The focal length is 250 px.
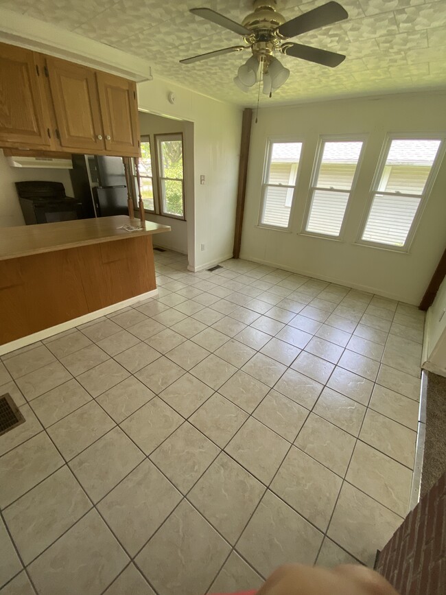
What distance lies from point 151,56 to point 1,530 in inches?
141

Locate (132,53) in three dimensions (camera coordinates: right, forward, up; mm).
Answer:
(-827, 2293, 2240)

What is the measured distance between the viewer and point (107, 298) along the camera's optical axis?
2.97 meters

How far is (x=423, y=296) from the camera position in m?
3.39

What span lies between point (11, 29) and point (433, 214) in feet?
14.3

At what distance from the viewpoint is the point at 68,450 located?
1.57 m

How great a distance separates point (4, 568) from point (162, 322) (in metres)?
2.04

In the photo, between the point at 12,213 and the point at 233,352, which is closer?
the point at 233,352

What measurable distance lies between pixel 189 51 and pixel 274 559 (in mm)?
3555

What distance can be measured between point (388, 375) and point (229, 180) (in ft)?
12.2

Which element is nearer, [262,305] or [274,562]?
[274,562]

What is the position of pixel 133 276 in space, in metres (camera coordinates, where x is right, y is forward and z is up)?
(-1.13, 3.17, 0.26)

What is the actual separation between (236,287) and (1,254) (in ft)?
8.91

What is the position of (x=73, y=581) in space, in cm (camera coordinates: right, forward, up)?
(-65, 108, -123)

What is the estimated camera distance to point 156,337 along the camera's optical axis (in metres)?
2.64

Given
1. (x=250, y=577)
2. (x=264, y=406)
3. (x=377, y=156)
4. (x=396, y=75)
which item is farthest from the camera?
(x=377, y=156)

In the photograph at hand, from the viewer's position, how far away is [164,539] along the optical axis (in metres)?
1.22

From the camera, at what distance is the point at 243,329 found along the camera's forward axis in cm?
286

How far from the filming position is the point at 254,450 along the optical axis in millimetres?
1633

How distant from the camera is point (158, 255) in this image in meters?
5.05

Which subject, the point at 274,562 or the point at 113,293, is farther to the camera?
the point at 113,293

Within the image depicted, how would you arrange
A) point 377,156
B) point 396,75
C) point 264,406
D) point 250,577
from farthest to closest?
point 377,156
point 396,75
point 264,406
point 250,577

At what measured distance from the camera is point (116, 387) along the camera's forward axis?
203 centimetres
